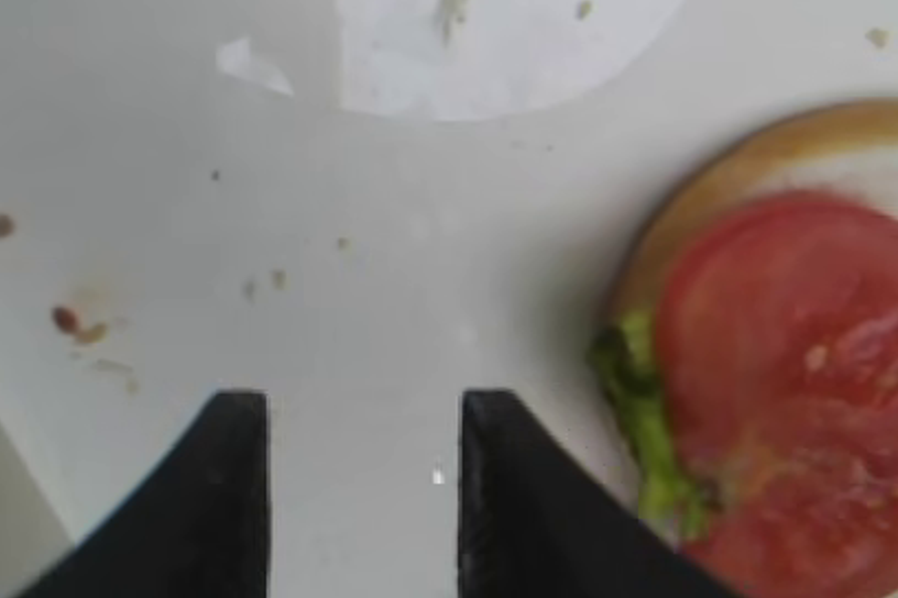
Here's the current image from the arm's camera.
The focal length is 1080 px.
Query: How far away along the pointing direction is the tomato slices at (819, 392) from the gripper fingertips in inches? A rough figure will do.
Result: about 2 inches
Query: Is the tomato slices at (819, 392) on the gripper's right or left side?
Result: right
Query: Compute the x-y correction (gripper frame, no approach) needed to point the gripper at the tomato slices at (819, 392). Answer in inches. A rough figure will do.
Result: right 3 inches; down 1 inch
